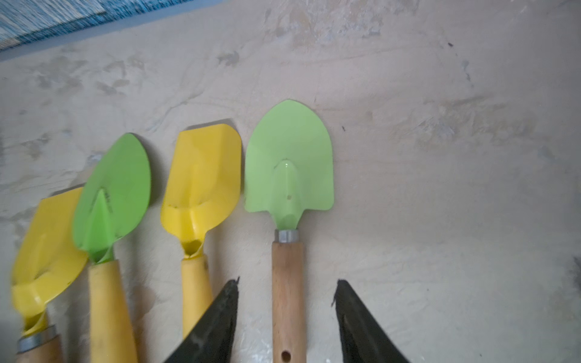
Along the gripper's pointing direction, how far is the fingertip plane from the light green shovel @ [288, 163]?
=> Something like 3.3 inches.
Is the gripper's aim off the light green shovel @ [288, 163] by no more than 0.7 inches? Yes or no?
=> No.
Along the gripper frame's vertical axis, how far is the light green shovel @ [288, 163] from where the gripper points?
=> Move 1.1 inches up.
